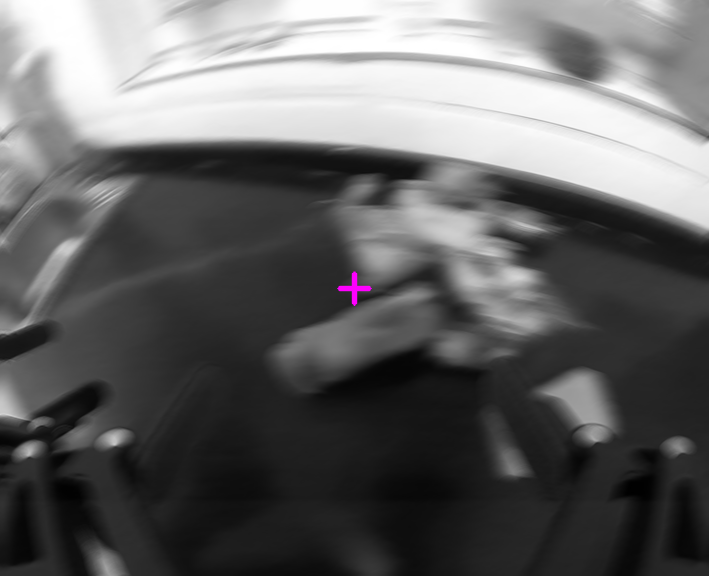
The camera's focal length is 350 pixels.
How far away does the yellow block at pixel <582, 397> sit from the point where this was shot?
Approx. 22.6 centimeters
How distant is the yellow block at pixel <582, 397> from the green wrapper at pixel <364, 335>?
Approx. 19.0 centimeters
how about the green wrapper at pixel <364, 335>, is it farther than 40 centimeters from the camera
No
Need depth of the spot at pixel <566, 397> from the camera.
Approx. 23.0 centimeters
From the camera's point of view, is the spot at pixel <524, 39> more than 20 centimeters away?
Yes
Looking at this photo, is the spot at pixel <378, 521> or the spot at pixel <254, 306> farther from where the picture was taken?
The spot at pixel <254, 306>
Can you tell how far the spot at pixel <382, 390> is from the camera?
Approx. 28.6 centimeters
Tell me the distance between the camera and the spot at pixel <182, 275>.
Approx. 38.7 centimeters
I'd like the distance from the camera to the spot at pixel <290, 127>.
Approx. 42.4 centimeters
